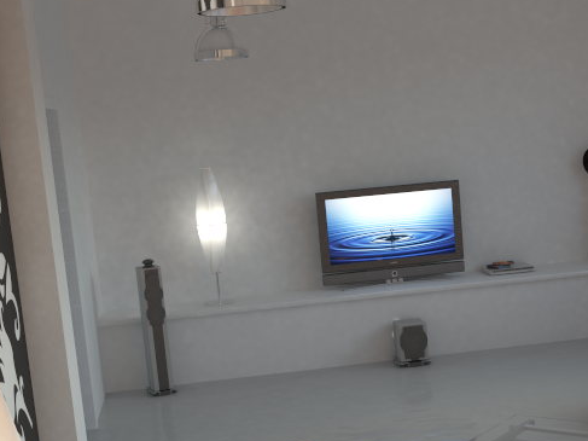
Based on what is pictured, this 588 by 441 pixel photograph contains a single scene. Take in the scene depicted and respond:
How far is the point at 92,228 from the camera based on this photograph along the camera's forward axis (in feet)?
32.6

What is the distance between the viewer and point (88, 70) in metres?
9.90

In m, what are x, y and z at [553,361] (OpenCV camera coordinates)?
(2.25, 1.22, 9.13)

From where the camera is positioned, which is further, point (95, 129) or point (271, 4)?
point (95, 129)

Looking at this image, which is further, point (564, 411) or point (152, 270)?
point (152, 270)

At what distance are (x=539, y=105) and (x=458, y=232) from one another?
1.48 meters

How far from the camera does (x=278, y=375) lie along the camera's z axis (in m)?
9.61

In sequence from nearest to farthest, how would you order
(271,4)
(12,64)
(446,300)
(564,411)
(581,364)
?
(271,4) → (12,64) → (564,411) → (581,364) → (446,300)

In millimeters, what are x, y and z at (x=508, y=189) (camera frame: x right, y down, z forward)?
(2088, -305, 10357)

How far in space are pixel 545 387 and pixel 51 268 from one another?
4.31 metres

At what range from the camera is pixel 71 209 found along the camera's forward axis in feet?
27.9

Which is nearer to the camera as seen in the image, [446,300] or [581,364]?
[581,364]

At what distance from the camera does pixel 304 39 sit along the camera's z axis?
1006cm

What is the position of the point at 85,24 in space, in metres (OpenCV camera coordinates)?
(-1.87, -1.75, 9.87)

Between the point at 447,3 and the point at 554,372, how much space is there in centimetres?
366

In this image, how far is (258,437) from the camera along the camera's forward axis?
770 cm

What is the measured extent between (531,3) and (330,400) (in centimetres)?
436

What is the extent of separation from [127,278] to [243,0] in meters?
6.04

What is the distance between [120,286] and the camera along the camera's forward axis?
33.1ft

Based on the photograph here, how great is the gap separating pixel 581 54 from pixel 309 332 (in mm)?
3755

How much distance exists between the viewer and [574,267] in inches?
396

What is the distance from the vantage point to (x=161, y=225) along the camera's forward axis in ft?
33.0

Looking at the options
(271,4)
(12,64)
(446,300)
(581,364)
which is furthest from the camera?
(446,300)
